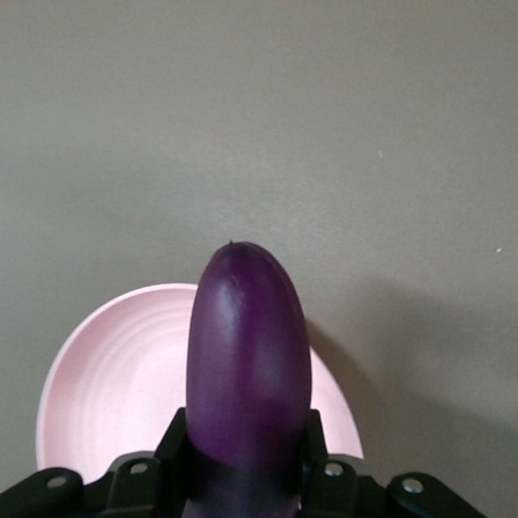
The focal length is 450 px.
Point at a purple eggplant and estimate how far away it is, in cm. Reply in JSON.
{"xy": [250, 349], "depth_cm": 12.3}
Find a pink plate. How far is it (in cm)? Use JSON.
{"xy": [113, 390], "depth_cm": 27.8}
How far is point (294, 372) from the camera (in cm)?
13.1
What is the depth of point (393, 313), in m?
0.236
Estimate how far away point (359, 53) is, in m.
0.239
